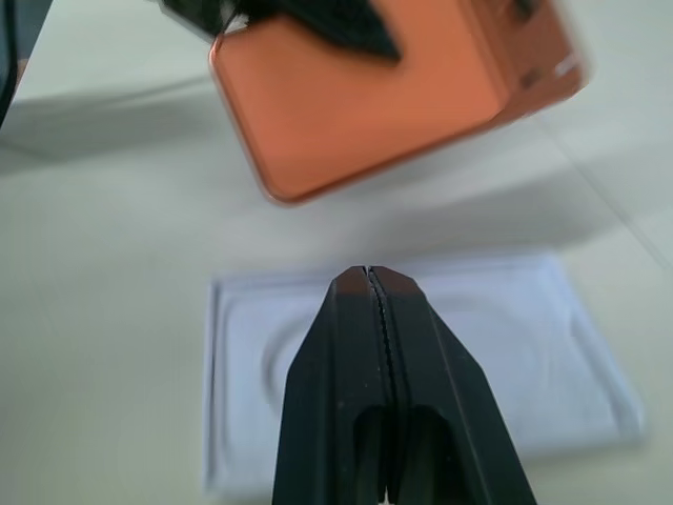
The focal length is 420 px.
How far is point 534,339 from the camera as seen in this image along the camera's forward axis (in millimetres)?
211

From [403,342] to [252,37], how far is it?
146mm

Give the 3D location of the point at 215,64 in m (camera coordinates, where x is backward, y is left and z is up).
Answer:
(-0.167, 0.047, 0.076)

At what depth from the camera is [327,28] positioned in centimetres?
15.7

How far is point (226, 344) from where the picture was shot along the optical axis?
7.78 inches

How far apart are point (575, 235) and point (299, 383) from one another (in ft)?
0.843

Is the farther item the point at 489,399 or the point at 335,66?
the point at 335,66

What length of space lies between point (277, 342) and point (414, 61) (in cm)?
13.7

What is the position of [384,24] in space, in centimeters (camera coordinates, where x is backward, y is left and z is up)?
(-16.1, -2.1, 8.9)

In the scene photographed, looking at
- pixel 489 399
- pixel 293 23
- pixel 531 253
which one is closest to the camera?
pixel 489 399

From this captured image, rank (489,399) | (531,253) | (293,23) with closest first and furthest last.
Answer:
(489,399), (293,23), (531,253)

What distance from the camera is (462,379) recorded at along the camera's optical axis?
63 mm

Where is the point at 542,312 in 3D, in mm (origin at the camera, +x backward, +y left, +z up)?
(-221, -113, -32)

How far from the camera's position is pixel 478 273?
23.5 cm

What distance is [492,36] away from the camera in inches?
6.49

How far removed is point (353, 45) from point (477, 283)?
0.461ft

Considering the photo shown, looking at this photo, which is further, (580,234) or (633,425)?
(580,234)

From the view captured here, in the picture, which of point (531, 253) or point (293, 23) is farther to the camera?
point (531, 253)

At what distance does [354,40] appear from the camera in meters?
0.157

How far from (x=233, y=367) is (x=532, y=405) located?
0.455 feet

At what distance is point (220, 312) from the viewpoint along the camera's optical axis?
208 millimetres

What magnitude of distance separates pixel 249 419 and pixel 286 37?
15.8 cm

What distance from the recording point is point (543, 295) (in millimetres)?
229
